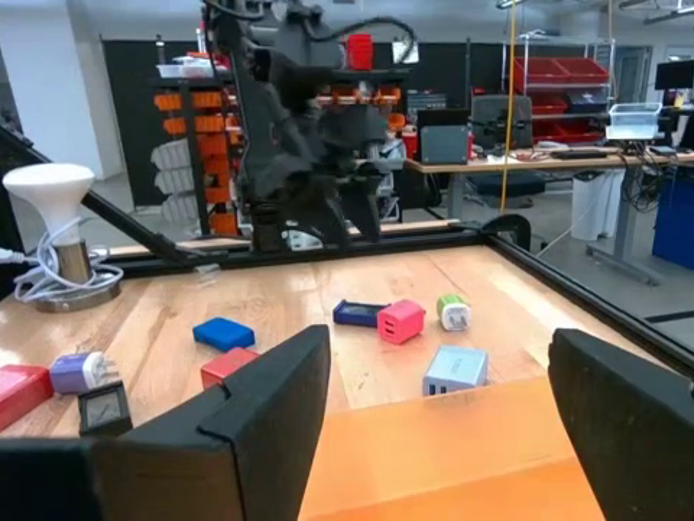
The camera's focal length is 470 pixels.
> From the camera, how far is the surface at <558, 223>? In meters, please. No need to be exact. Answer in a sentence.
The z-distance from the camera to the surface at <558, 223> is 3.79 meters.
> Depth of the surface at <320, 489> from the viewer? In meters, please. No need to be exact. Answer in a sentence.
The range from the camera to the surface at <320, 489> is 0.29 meters.
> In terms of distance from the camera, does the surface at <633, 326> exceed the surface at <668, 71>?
Nope
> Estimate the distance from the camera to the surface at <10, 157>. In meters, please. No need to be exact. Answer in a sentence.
Looking through the camera, the surface at <10, 157> is about 0.65 meters away.
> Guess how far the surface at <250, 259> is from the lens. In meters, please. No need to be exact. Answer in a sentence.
The surface at <250, 259> is at a depth of 0.73 meters.
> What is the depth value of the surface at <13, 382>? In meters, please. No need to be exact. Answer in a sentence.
From the viewpoint of this photo, the surface at <13, 382> is 0.41 meters away.
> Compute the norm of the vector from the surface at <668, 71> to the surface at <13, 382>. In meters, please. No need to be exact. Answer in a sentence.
Measured point to point, the surface at <668, 71> and the surface at <13, 382> are 5.78 meters apart.
